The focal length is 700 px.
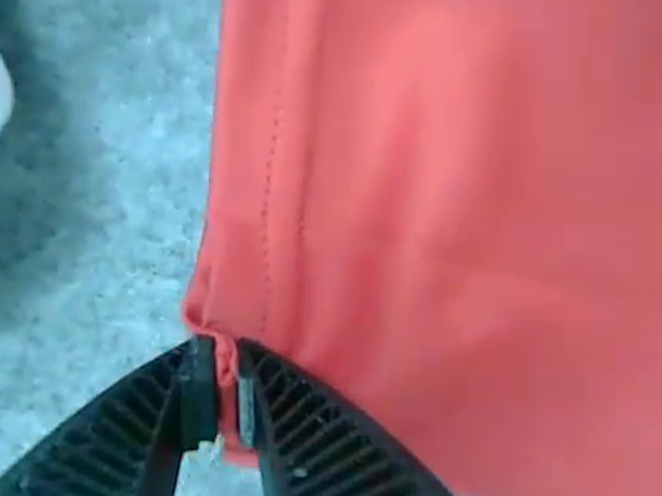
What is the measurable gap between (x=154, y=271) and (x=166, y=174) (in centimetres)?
1.9

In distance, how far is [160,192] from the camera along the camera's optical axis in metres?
0.128

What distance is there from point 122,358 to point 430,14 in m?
0.086

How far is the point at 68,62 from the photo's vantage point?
12.1cm

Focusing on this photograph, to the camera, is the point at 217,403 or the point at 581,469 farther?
the point at 581,469

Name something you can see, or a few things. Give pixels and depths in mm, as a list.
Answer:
- red shirt (470,188): 124 mm

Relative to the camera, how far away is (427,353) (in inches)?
5.21

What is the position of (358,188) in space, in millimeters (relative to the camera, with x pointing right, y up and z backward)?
(5, 11, -125)

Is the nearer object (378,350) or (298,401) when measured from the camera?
(298,401)

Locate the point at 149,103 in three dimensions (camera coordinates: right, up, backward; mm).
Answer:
(-33, 26, -123)

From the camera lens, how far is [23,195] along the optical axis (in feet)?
0.415

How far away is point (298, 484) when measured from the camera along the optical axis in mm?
92

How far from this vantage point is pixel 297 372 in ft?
0.375

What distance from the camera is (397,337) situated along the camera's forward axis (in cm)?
13.2

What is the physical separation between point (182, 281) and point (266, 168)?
1.12 inches

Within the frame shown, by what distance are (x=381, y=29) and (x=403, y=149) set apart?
2.0cm

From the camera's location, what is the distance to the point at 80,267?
0.131m
